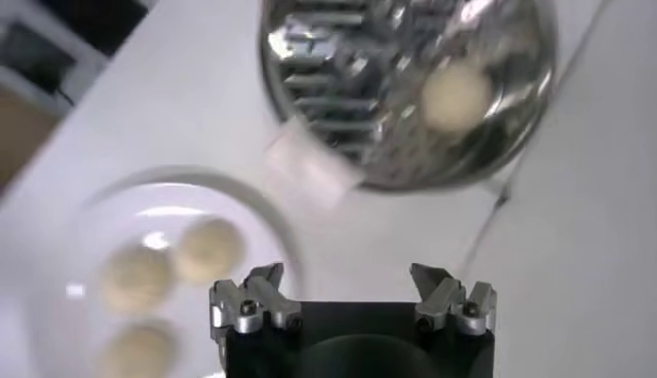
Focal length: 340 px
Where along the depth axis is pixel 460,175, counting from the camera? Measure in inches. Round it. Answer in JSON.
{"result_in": 12}

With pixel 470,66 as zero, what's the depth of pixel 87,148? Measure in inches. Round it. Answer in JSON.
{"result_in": 3}

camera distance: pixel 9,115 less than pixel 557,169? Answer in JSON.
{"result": false}

